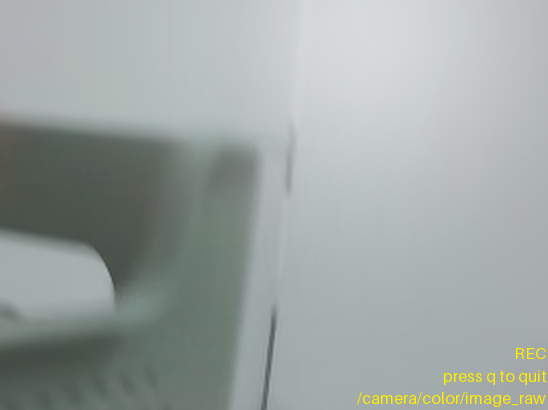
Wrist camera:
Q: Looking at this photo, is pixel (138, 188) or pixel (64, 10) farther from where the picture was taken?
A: Pixel (64, 10)
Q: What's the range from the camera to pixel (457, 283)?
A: ~82.5 cm
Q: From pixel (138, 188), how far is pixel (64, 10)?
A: ~29.9 cm
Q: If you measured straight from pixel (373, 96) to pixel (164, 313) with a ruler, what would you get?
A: ~59.3 cm
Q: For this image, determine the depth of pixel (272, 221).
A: ~86.2 cm
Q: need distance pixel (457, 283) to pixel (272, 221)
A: ~13.6 cm
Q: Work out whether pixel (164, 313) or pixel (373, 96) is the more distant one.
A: Pixel (373, 96)
